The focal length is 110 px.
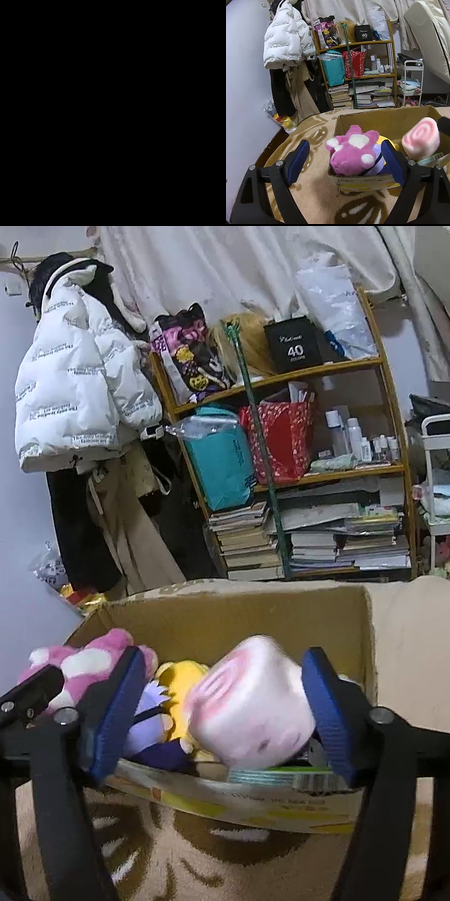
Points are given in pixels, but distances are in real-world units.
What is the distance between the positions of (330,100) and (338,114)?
0.620 metres

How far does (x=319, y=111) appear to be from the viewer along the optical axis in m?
1.074

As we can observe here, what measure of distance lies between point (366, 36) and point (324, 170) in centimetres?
98.3

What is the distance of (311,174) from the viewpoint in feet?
0.798

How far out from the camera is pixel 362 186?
5.66 inches

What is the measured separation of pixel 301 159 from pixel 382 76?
1032 millimetres

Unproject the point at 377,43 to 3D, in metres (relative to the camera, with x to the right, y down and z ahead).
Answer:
(0.353, -0.639, 0.789)

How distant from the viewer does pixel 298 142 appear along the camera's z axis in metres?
0.381

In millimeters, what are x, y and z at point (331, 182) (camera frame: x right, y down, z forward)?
(-19, 168, 213)

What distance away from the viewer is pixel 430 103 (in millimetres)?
901

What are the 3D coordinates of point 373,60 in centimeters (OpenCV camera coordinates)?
(33.1, -49.7, 89.6)

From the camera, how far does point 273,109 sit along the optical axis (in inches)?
34.45

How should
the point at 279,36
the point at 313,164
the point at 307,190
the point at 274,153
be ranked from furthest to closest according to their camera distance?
the point at 279,36
the point at 274,153
the point at 313,164
the point at 307,190

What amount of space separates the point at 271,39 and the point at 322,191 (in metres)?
0.847

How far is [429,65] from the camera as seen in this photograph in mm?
651

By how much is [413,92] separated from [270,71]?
128.3 centimetres

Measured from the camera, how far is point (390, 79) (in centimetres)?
94.0

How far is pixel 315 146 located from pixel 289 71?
749 mm

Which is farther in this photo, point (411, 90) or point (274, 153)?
point (411, 90)

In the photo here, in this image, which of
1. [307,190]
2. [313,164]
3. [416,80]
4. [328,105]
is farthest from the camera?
[328,105]

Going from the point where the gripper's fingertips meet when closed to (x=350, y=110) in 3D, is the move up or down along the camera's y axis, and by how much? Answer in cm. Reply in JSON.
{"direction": "up", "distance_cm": 4.1}

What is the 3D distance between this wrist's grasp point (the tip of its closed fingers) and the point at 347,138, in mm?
35

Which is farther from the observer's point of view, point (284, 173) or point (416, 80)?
point (416, 80)

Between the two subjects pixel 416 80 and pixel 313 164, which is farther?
pixel 416 80

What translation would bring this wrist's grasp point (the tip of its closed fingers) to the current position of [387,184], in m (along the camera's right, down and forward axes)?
(0.076, 0.094, 0.011)

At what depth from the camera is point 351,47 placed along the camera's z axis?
2.713ft

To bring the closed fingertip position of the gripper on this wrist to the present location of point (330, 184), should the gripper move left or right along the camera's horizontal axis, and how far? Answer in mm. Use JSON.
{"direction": "left", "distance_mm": 30}
